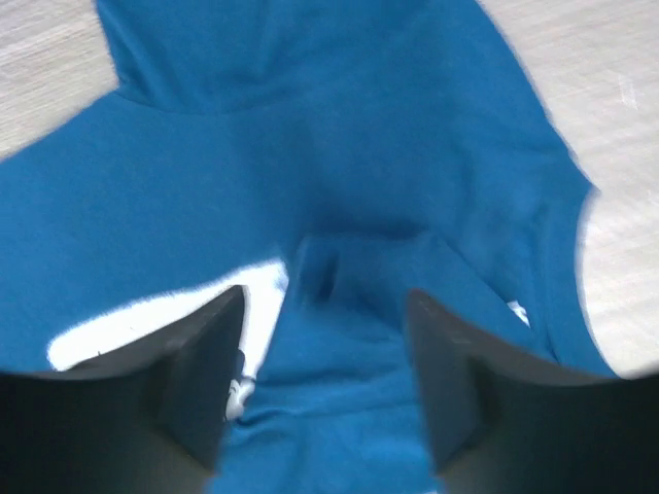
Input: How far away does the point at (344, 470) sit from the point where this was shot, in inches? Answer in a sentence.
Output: The distance between the lens and the point at (344, 470) is 10.9 inches.
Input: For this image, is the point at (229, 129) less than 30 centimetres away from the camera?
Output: Yes
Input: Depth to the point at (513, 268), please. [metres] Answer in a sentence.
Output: The camera is separated from the point at (513, 268) by 0.243 metres.
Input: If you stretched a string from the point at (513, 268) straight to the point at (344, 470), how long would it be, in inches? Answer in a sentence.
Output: A straight line from the point at (513, 268) to the point at (344, 470) would be 7.0 inches long.
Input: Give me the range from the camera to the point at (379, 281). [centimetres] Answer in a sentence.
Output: Measured from the camera, the point at (379, 281) is 25.3 centimetres away.
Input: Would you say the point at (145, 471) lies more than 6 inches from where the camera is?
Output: No
